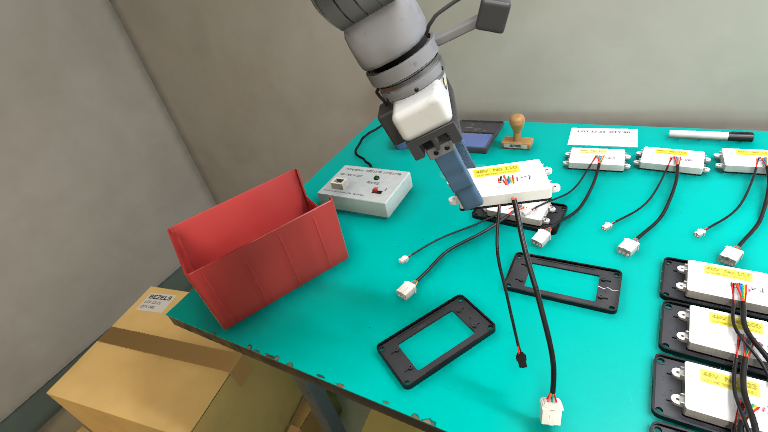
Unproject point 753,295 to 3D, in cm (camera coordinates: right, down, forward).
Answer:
(44.2, 9.5, 50.5)

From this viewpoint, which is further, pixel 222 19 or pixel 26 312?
pixel 26 312

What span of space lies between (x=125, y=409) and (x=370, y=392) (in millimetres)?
657

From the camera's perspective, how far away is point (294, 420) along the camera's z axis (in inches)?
44.91

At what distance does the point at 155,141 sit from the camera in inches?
66.74

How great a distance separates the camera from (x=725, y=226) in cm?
62.3

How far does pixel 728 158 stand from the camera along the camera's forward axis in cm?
71.9

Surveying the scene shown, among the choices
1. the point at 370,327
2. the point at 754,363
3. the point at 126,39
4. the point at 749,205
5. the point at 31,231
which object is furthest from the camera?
the point at 126,39

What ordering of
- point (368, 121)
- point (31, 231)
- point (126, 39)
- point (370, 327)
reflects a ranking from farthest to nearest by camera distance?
point (126, 39) > point (31, 231) > point (368, 121) > point (370, 327)

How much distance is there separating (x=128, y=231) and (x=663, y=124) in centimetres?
178.4

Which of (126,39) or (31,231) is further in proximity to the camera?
(126,39)

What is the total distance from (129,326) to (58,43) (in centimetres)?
97.9

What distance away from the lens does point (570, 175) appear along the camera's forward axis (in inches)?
31.37

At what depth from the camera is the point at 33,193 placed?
1368 mm

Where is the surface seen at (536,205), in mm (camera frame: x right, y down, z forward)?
(259, -18, 717)

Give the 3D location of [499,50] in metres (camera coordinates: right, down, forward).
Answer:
(0.263, -0.376, 0.959)

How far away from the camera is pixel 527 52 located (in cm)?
93.4

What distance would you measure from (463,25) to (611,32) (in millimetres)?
653

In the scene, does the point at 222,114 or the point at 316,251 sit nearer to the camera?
the point at 316,251

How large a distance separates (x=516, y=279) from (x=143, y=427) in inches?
31.29

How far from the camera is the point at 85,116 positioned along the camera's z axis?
146.6 centimetres

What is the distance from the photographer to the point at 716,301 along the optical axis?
20.42 inches

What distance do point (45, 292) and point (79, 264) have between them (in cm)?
13.1
